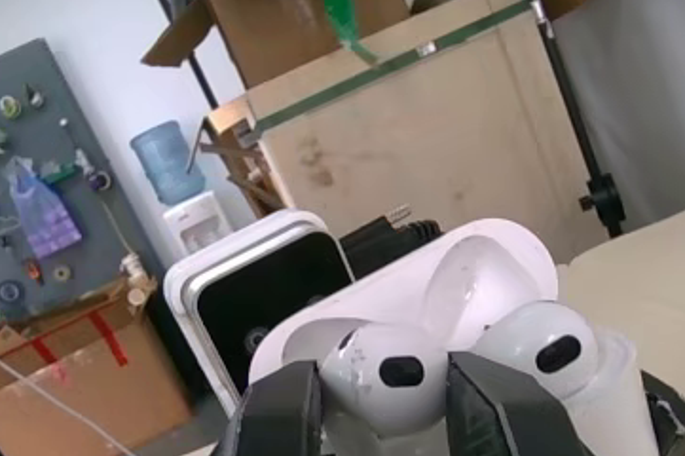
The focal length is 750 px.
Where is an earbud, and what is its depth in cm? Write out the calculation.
Pixel: (547, 342)
Endpoints: (502, 319), (595, 370)
Span in pixels = sqrt((595 - 502)^2 + (370 - 319)^2) = 106 px
Real span ≈ 1.5 cm
Depth = focal length * real span / span in pixels = 750 * 1.5 / 106 = 10.6 cm
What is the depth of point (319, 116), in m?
0.940
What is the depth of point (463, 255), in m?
0.125
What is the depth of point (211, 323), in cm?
18.7
